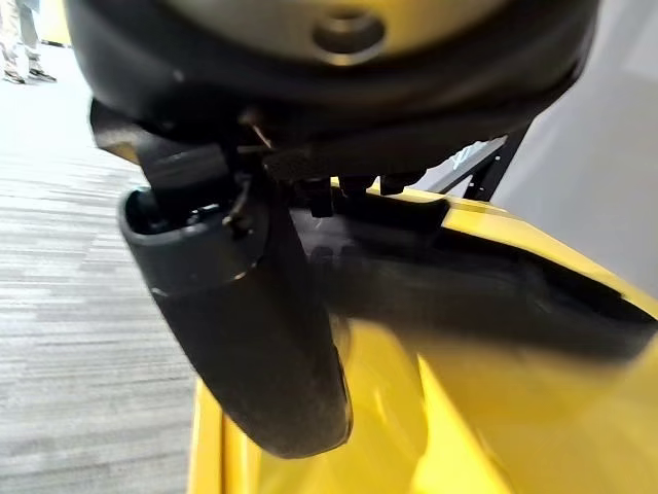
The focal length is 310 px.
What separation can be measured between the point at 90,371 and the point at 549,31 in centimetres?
98.3

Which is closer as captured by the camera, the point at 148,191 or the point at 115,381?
the point at 148,191

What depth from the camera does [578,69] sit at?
2.26 inches

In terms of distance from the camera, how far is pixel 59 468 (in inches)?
22.77

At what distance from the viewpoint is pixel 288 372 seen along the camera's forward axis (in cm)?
7.6

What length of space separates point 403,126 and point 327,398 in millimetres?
72

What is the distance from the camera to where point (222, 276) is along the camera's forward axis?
0.189ft

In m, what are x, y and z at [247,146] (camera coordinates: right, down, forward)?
(-0.015, -0.020, 0.058)

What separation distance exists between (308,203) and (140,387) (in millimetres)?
828

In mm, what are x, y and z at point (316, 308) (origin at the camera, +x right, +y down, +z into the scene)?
(-3, 13, 79)

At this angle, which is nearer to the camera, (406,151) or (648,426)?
(406,151)

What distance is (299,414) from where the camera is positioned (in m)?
0.084

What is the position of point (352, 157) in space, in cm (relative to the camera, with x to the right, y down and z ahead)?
(0.5, -2.1, 6.5)

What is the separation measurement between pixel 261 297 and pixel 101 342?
996mm

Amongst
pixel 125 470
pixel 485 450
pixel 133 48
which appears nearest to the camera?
pixel 133 48

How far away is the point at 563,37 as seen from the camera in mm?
47

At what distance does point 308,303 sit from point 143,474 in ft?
2.505

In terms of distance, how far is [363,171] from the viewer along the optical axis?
0.069 meters

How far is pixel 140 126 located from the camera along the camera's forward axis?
2.18 inches

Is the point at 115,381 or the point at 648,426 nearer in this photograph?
the point at 648,426

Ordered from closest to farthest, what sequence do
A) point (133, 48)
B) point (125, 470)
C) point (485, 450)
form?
point (133, 48)
point (485, 450)
point (125, 470)

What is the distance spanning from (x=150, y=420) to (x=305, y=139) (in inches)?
33.02

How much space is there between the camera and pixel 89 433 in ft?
2.109
